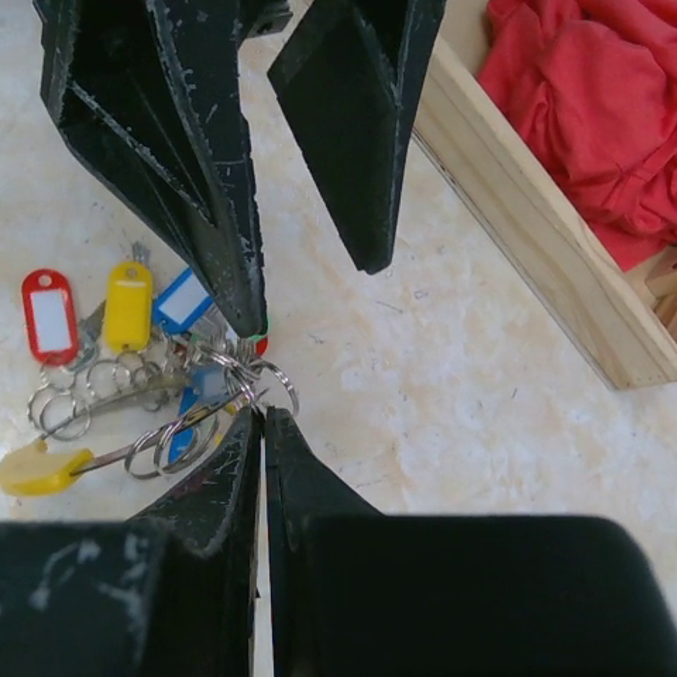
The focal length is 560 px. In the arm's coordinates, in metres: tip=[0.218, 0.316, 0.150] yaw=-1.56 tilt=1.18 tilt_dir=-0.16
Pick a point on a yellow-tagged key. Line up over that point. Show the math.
Yellow-tagged key: at (130, 289)
Spot straight below the gripper: (166, 453)
Error right in the picture: about -0.024 m
Error up in the picture: about 0.078 m
Picture right, in the arm's axes = (cos(yaw), sin(yaw)) = (cos(-1.56), sin(-1.56)) = (0.011, -1.000)
Picture up, in the arm's axes = (-sin(yaw), cos(yaw)) = (1.000, 0.011)
Move = error right * picture right + error up * picture up = -0.024 * (0.011, -1.000) + 0.078 * (1.000, 0.011) = (0.078, 0.025) m
Goal = tip + move = (0.218, 0.316) + (0.078, 0.025) = (0.296, 0.341) m
Length of the move = sqrt(0.078^2 + 0.025^2) = 0.082 m
Lined up to begin with (within 0.02 m)? 0.082 >= 0.02, so no
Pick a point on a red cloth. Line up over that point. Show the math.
Red cloth: at (615, 88)
Spot straight below the gripper: (166, 453)
Error right in the picture: about 0.245 m
Error up in the picture: about 0.224 m
Picture right, in the arm's axes = (cos(yaw), sin(yaw)) = (cos(-1.56), sin(-1.56)) = (0.011, -1.000)
Picture up, in the arm's axes = (-sin(yaw), cos(yaw)) = (1.000, 0.011)
Move = error right * picture right + error up * picture up = 0.245 * (0.011, -1.000) + 0.224 * (1.000, 0.011) = (0.227, -0.243) m
Goal = tip + move = (0.218, 0.316) + (0.227, -0.243) = (0.445, 0.073) m
Length of the move = sqrt(0.227^2 + (-0.243)^2) = 0.333 m
Lined up to begin with (within 0.02 m)? 0.333 >= 0.02, so no
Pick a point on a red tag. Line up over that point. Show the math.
Red tag: at (48, 306)
Spot straight below the gripper: (166, 453)
Error right in the picture: about -0.060 m
Error up in the picture: about 0.068 m
Picture right, in the arm's axes = (cos(yaw), sin(yaw)) = (cos(-1.56), sin(-1.56)) = (0.011, -1.000)
Picture up, in the arm's axes = (-sin(yaw), cos(yaw)) = (1.000, 0.011)
Move = error right * picture right + error up * picture up = -0.060 * (0.011, -1.000) + 0.068 * (1.000, 0.011) = (0.067, 0.061) m
Goal = tip + move = (0.218, 0.316) + (0.067, 0.061) = (0.285, 0.377) m
Length of the move = sqrt(0.067^2 + 0.061^2) = 0.091 m
Lined up to begin with (within 0.02 m)? 0.091 >= 0.02, so no
